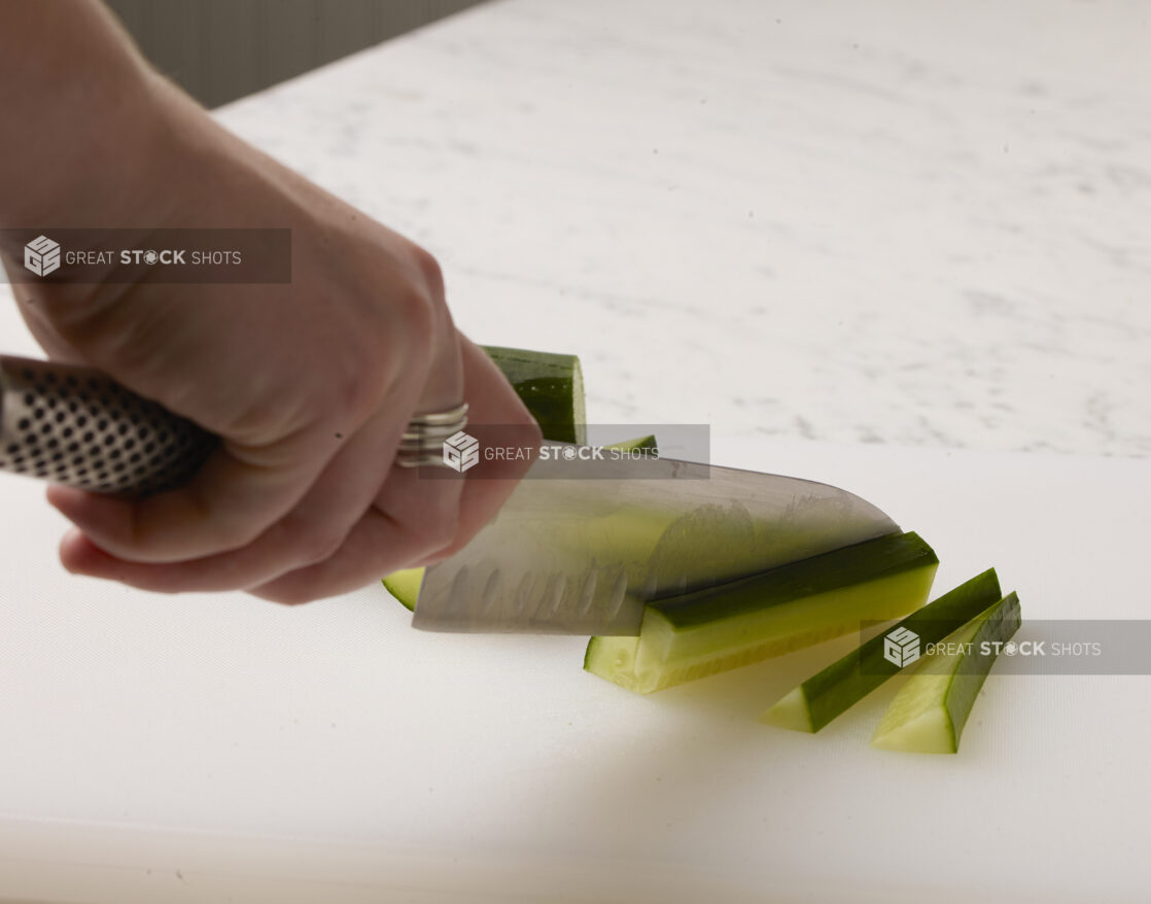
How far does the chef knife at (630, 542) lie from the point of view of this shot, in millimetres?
approx. 514 millimetres

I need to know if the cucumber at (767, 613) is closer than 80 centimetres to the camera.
yes

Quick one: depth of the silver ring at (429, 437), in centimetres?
approx. 41.1 centimetres

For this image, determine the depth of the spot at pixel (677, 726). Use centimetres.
approx. 50.4 centimetres

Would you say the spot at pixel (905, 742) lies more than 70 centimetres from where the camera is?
no

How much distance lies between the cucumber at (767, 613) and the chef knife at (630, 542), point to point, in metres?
approx. 0.045 metres

